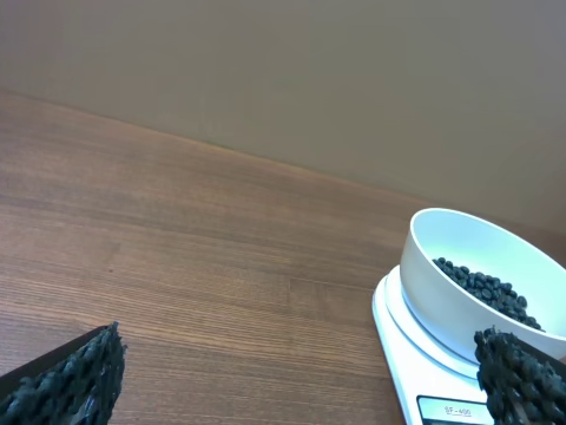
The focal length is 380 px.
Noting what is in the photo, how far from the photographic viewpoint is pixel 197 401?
25.3cm

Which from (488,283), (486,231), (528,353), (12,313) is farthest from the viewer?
(486,231)

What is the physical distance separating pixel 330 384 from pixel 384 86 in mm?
442

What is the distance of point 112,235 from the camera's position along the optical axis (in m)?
0.366

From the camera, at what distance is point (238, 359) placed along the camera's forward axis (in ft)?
0.947

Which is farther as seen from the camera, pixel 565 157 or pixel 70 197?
pixel 565 157

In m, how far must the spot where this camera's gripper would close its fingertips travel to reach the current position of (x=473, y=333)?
0.220

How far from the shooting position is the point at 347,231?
492 millimetres

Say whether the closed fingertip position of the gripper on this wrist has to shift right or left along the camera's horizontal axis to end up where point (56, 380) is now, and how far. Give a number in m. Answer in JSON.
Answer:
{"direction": "left", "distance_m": 0.049}

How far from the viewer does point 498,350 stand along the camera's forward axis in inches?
3.51

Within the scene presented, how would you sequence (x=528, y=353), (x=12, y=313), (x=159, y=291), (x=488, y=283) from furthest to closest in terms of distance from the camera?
(x=488, y=283) > (x=159, y=291) > (x=12, y=313) > (x=528, y=353)

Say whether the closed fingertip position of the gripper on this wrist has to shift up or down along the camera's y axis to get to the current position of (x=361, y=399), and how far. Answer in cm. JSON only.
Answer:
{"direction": "down", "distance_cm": 10.8}

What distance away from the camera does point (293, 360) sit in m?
0.300

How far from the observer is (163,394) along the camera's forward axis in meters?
0.251

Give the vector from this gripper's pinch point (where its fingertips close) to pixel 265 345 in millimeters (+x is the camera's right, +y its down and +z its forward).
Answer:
(-19, 72, 211)

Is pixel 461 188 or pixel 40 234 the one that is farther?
pixel 461 188

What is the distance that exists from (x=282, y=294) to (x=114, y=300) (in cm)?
14.1

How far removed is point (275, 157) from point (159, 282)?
33.9 cm

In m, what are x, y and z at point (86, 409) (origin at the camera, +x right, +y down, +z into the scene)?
(-0.043, 0.043, 0.086)

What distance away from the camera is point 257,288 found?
0.359 m

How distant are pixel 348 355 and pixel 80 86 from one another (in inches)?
20.23

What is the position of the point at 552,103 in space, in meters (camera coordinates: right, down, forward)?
(0.437, -0.177, 0.586)

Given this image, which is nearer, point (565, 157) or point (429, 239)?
point (429, 239)

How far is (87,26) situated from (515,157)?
0.687 meters

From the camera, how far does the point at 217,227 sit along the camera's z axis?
1.395 ft

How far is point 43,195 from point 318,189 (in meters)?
0.344

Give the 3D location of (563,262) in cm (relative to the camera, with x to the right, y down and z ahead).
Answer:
(47.1, 8.4, 60.6)
